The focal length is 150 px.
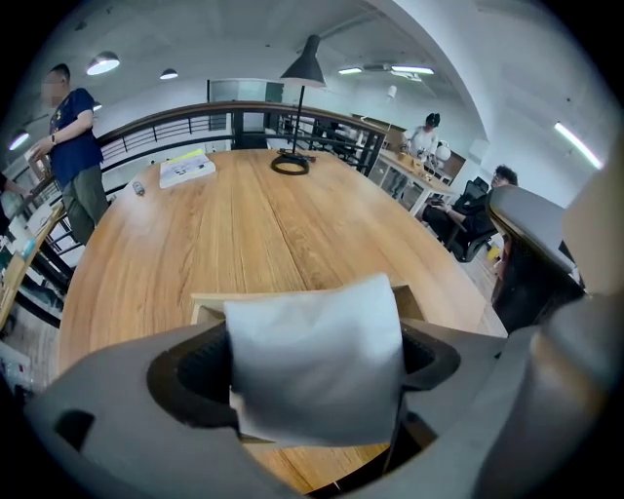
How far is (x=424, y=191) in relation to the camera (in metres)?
1.109

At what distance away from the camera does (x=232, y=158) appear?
511 mm

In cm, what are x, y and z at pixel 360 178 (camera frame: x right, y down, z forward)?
(21.2, -30.1, 58.2)

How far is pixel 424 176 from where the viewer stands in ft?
3.704

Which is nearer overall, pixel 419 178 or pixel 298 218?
pixel 298 218

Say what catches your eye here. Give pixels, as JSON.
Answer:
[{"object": "packet", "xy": [312, 335]}]

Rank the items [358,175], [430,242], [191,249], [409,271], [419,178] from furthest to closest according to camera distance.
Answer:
[419,178] → [358,175] → [430,242] → [409,271] → [191,249]

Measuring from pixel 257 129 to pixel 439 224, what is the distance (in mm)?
6918

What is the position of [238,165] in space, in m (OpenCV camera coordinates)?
(-0.267, -0.309, 0.471)

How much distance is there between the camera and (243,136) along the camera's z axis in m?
0.799

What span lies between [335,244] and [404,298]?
167 millimetres

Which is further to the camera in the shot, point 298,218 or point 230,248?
point 298,218

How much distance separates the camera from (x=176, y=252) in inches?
8.21

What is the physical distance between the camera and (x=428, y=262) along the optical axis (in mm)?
316

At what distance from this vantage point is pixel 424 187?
1.096 meters

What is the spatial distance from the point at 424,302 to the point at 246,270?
1.089 ft

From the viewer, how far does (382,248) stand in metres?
0.315

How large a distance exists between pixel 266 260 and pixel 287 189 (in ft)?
0.815
